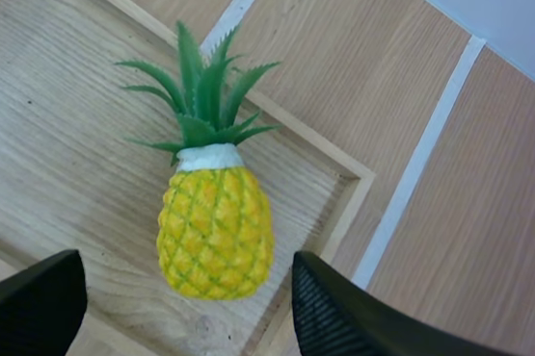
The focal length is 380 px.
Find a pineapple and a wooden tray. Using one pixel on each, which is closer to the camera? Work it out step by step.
Pineapple: pixel (216, 234), depth ≈ 16.3 cm
Wooden tray: pixel (30, 165), depth ≈ 20.5 cm
Depths: 16.3 < 20.5
Closer to the camera: pineapple
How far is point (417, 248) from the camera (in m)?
0.254
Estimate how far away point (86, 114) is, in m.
0.214
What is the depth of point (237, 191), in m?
0.169
